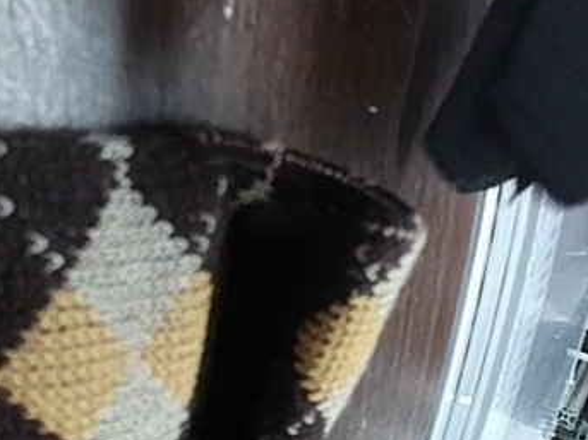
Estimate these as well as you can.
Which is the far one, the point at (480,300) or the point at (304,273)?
The farther one is the point at (480,300).
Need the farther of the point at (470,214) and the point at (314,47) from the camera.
That would be the point at (470,214).
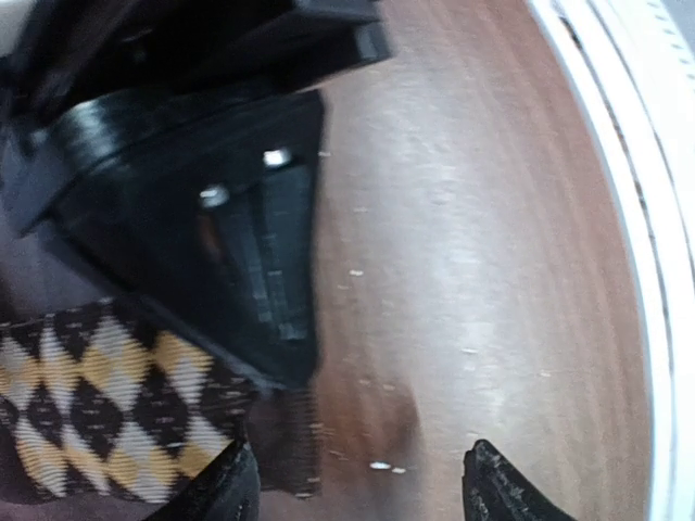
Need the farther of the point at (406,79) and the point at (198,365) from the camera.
That would be the point at (406,79).
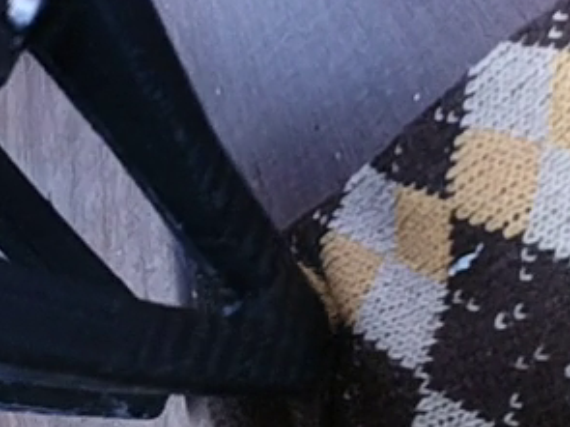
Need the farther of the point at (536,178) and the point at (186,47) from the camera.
That would be the point at (186,47).
